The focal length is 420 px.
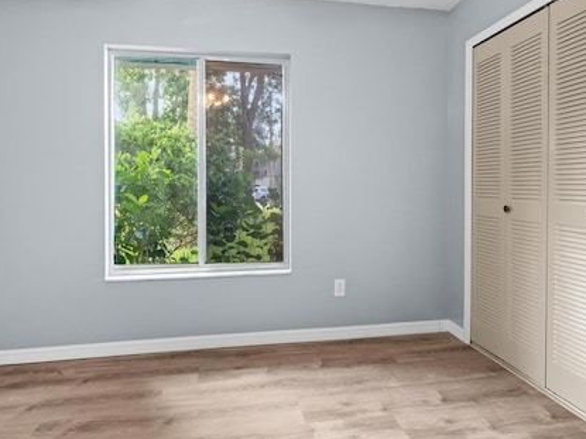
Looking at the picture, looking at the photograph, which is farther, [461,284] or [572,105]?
[461,284]

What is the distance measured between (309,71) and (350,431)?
228 cm

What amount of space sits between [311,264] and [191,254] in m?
0.88

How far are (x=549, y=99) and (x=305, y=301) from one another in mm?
1971

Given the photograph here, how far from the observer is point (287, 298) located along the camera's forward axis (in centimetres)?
308

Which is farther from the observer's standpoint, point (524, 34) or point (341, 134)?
point (341, 134)

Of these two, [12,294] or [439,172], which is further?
[439,172]

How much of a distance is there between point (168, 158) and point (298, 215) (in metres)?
1.01

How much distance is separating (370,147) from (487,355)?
1616mm

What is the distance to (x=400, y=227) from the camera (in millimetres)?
3208

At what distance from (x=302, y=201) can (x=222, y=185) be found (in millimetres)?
601

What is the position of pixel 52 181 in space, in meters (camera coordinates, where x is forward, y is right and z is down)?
(2.70, -1.54, -0.25)

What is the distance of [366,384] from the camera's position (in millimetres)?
2449

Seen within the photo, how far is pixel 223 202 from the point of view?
3112 mm

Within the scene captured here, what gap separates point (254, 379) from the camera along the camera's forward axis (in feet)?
8.29

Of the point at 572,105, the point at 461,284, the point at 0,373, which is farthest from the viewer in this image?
the point at 461,284

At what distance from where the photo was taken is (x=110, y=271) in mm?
2915

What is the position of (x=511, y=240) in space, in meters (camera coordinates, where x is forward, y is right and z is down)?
(2.59, 1.33, 0.12)

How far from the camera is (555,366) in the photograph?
226 centimetres

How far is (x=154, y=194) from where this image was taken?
3002 mm

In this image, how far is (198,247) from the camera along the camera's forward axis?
3077 mm

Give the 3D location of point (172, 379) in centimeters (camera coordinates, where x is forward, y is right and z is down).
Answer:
(252, -71, 93)

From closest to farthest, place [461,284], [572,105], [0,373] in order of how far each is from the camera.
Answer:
[572,105] < [0,373] < [461,284]
